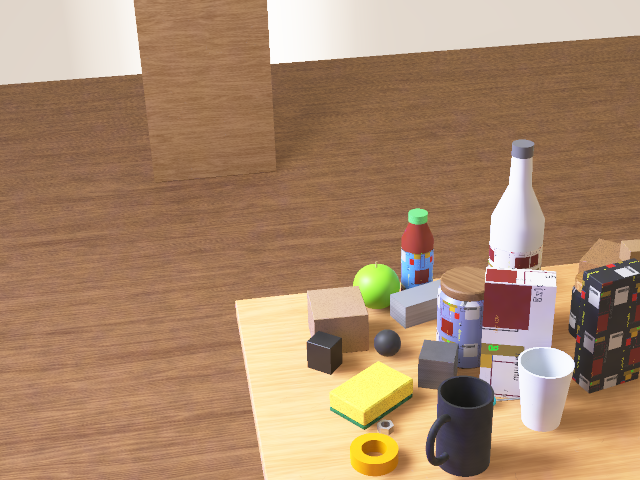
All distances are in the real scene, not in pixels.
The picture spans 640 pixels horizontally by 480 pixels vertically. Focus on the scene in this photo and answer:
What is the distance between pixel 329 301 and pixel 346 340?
0.06 metres

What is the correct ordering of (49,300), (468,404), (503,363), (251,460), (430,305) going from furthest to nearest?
(49,300), (251,460), (430,305), (503,363), (468,404)

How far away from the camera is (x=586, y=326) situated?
130.8 centimetres

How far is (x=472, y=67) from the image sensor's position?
18.501 ft

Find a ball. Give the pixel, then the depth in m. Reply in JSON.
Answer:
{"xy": [387, 343], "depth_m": 1.406}

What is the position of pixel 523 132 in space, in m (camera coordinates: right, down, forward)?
(0.981, -0.518, 4.709)

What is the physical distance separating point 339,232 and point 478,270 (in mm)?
2435

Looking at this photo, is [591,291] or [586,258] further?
[586,258]

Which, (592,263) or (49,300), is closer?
(592,263)

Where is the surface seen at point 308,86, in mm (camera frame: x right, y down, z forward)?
(-64, -852, 5421)

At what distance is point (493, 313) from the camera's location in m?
1.28

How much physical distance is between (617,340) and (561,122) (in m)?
3.66

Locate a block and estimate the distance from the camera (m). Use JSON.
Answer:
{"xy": [437, 363], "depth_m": 1.334}

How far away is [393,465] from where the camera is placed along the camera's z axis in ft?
3.96

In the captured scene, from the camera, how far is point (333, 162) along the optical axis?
444.8 centimetres

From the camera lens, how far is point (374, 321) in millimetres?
1517

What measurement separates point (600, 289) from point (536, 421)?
0.19m

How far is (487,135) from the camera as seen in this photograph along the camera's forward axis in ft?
15.38

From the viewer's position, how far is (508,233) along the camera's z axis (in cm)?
137.9
